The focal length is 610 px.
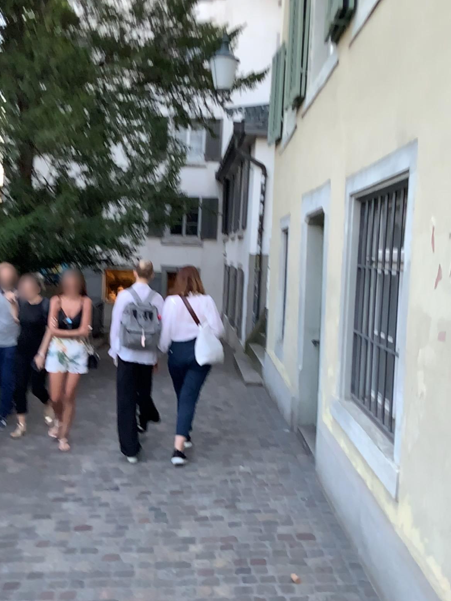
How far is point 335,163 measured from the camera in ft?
14.4

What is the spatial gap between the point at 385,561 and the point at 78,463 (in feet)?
9.13

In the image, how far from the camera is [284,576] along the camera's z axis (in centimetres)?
306

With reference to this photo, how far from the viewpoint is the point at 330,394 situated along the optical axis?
437cm

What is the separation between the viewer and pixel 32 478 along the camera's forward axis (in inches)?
177

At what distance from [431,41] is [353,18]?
1.37 metres

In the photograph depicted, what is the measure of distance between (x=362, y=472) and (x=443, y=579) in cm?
120

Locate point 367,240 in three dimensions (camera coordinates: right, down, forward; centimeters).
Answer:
(88, -37, 375)

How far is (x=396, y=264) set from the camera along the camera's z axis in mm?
3193

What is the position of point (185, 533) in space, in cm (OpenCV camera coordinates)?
(-23, 133, 356)

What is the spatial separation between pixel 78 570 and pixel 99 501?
3.09 ft

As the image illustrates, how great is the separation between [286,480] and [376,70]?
9.23 feet

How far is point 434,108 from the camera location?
244cm

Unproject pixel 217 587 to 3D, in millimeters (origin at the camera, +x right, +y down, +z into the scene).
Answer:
(-37, 1364, 2951)

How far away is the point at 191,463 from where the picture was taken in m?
4.85

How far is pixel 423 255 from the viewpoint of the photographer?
256 cm

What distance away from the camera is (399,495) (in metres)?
2.74
